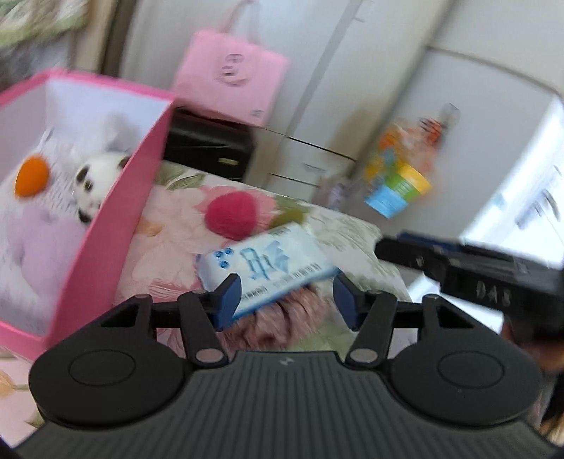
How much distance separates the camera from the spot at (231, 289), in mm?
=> The camera is 124 mm from the spot at (231, 289).
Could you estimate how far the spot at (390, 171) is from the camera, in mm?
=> 748 mm or so.
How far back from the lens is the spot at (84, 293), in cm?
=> It's about 10.4 cm away.
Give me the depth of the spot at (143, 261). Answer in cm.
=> About 22.4 cm.
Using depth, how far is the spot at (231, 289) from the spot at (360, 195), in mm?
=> They're about 1024 mm apart.
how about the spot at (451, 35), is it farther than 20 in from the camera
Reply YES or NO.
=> YES
